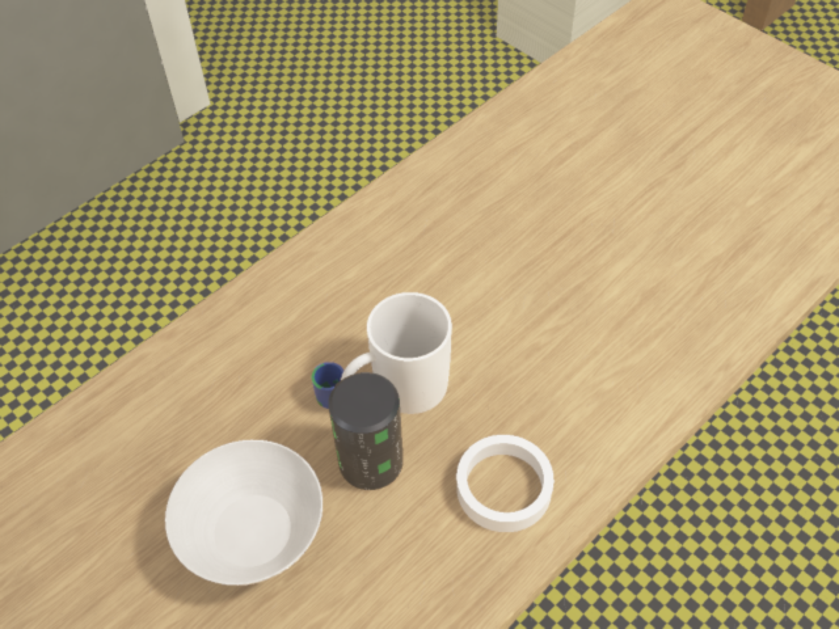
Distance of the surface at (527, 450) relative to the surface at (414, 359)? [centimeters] About 15cm.
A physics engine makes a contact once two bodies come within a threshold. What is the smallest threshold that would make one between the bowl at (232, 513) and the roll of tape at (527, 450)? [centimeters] About 13cm.
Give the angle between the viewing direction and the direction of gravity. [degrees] About 37 deg.
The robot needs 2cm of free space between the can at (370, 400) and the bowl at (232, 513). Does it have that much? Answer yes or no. Yes.
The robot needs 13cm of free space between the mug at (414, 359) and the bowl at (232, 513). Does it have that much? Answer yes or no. No.
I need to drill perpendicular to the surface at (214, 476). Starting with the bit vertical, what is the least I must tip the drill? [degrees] About 54 deg.
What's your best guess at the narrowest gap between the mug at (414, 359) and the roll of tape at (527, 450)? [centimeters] About 7cm.
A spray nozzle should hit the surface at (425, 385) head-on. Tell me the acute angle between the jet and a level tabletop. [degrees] About 2 deg.
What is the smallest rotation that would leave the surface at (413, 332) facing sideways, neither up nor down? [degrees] About 2 deg.
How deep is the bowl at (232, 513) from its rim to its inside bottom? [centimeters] About 5cm.
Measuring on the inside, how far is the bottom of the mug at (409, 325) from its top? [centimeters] About 10cm.
